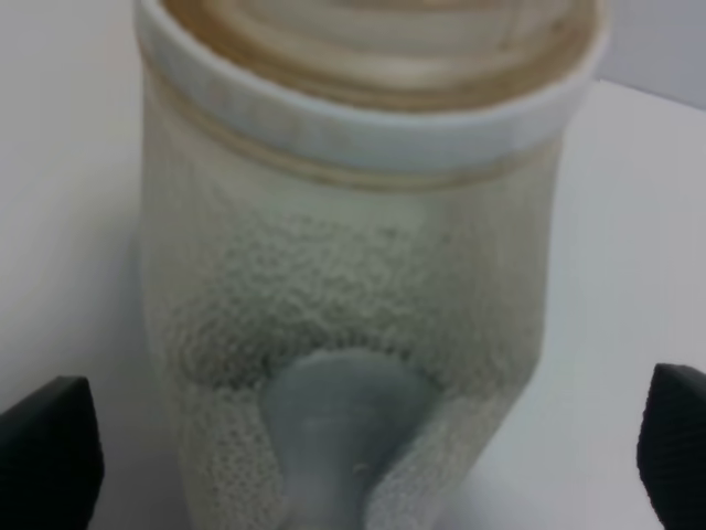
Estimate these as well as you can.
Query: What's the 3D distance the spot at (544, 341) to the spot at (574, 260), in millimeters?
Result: 34 millimetres.
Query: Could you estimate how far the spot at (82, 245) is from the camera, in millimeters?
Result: 178 millimetres.
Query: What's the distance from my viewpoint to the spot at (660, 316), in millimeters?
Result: 193 millimetres.
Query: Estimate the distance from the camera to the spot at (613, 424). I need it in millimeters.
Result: 168 millimetres.
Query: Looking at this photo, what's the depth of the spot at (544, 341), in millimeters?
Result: 181 millimetres.
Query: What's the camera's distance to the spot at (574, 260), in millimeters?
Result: 203 millimetres.
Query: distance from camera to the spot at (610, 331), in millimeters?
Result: 187 millimetres.
